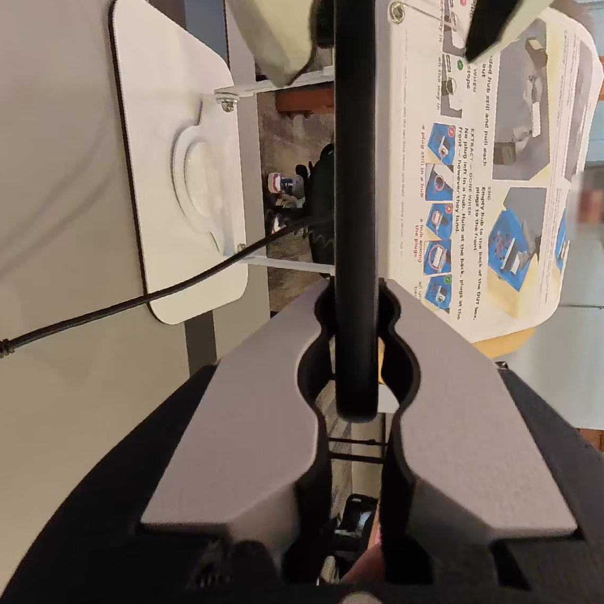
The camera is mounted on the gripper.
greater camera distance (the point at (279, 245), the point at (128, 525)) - The point at (279, 245).
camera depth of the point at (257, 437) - 7.8 centimeters.
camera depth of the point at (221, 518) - 6.4 centimeters.
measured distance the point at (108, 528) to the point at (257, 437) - 2.5 centimeters.
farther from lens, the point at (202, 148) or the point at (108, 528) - The point at (202, 148).
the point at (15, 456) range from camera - 23.9 centimeters.
